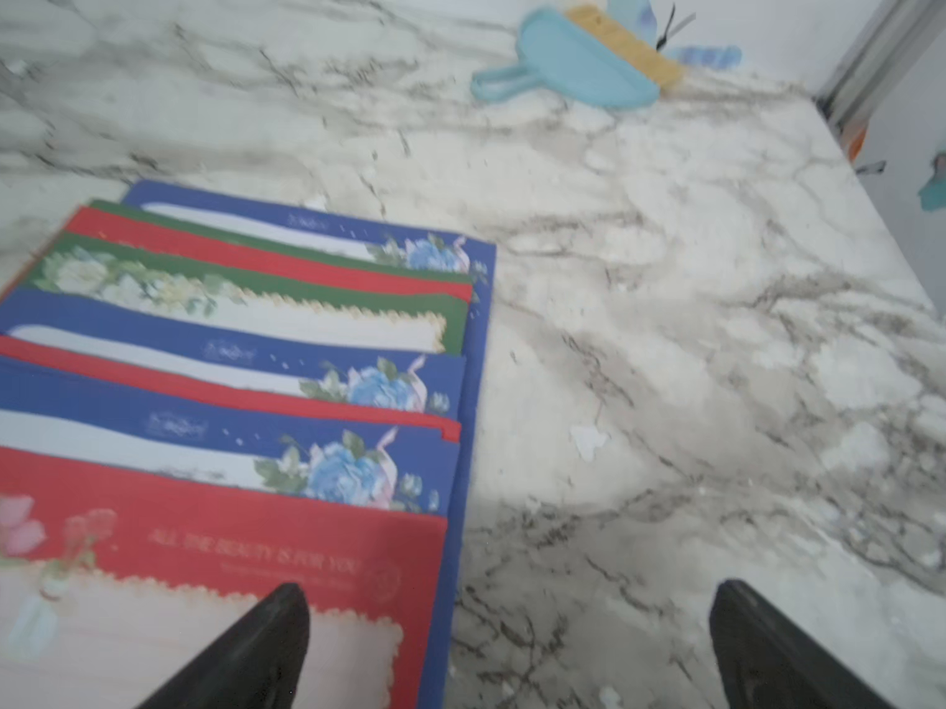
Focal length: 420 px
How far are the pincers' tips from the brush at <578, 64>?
I estimate 33.2 cm.
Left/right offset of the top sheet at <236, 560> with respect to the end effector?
Estimate: 8.0 cm left.
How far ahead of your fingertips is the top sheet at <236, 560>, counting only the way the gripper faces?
Estimated 2.5 cm.
